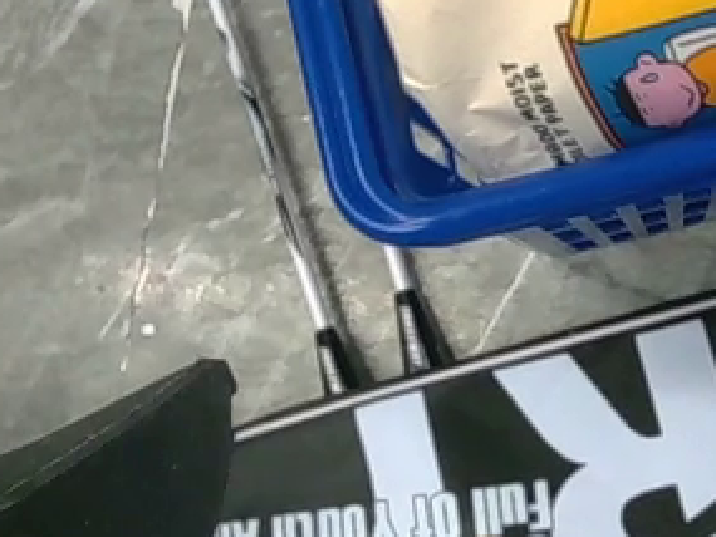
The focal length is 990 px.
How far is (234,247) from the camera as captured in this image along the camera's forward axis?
0.472 meters

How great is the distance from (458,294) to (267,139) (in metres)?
0.115

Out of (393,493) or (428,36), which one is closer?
(428,36)

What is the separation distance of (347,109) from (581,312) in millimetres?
211

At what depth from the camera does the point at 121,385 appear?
1.560 ft

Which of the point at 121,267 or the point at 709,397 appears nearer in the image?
the point at 709,397

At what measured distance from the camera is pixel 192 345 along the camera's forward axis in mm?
469

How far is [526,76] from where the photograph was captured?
23.1 cm

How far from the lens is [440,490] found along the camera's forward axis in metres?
0.386

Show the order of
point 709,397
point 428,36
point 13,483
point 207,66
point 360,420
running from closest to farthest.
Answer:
point 13,483, point 428,36, point 709,397, point 360,420, point 207,66

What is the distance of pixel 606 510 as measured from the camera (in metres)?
0.371

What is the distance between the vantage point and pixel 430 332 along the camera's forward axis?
424mm

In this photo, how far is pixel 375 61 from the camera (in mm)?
252

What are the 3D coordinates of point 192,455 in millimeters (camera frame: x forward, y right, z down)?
(140, -22, 25)

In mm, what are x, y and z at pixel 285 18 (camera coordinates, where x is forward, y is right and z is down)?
(486, -34, -120)

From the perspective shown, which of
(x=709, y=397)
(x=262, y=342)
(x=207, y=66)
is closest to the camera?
(x=709, y=397)

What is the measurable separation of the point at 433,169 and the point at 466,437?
164 mm

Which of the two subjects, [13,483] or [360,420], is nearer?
[13,483]

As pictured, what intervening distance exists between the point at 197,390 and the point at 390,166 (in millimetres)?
114

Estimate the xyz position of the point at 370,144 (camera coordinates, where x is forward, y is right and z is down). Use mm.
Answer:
(241, 4, -30)

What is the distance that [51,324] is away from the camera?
49.1cm

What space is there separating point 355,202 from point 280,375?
22.9cm

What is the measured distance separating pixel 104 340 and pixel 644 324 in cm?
24.9
